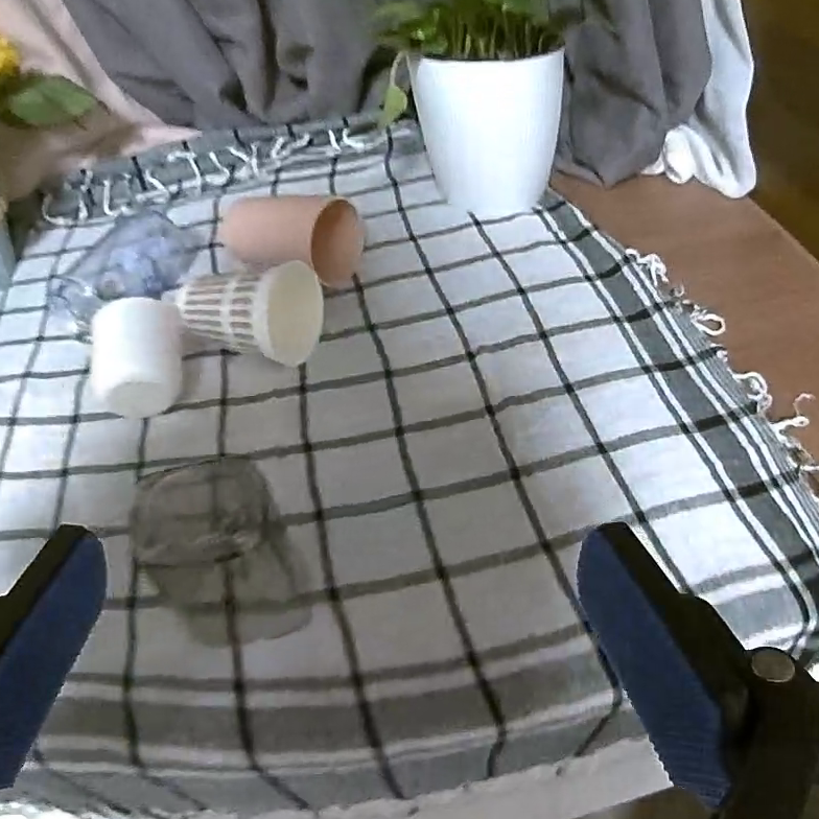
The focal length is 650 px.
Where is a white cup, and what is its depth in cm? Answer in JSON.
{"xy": [131, 373], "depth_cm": 40.8}
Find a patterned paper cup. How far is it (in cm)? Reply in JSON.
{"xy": [270, 311], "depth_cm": 42.2}
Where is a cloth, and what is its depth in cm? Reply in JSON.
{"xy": [508, 387], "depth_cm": 41.2}
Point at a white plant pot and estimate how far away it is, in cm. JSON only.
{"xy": [490, 118], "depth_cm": 49.6}
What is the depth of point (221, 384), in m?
0.456
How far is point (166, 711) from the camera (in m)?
0.282
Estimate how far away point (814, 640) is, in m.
0.255
